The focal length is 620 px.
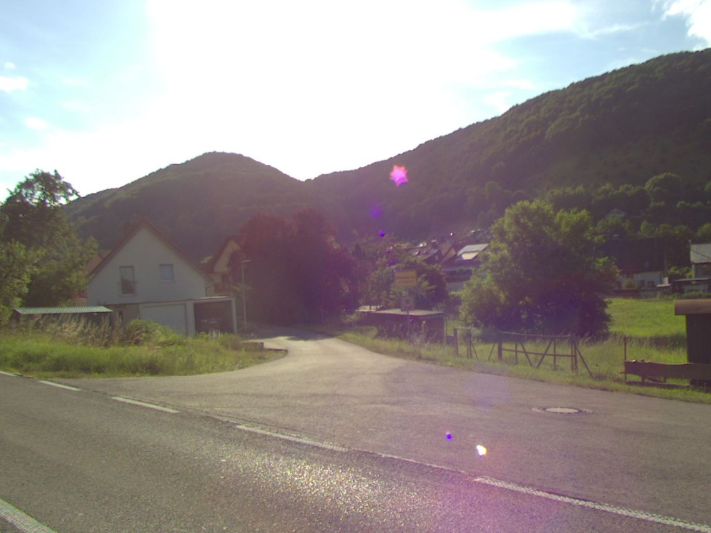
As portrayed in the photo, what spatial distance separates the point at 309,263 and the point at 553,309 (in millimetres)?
20424

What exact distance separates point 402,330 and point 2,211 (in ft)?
64.1

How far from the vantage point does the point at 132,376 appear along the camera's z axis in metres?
13.4

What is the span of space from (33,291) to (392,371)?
24.6 m

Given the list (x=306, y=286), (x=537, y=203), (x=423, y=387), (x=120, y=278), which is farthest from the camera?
(x=306, y=286)

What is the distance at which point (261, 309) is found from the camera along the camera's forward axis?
59655mm

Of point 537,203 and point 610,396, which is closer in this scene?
point 610,396

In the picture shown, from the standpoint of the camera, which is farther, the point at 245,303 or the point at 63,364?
the point at 245,303

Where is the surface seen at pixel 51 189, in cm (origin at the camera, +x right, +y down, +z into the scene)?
(-1491, -366, 3188)

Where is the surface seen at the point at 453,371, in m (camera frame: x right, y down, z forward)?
(2.39, 2.47, 14.89)

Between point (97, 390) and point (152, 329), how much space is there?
2253 cm

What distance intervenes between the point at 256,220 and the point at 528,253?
26.9 metres

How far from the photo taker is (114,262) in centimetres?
4678

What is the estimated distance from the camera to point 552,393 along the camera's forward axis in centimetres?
1069

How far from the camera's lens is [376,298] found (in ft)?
191

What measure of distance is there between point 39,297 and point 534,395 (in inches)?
1115

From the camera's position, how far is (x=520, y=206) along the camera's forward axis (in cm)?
3997

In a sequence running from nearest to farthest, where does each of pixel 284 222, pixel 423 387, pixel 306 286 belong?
1. pixel 423 387
2. pixel 306 286
3. pixel 284 222

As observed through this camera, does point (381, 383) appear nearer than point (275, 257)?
Yes

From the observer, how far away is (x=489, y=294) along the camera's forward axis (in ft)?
123

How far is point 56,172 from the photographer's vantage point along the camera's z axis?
1285 inches

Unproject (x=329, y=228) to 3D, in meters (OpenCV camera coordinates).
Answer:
(-2.11, -3.18, 54.08)

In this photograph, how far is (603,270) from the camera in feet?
126
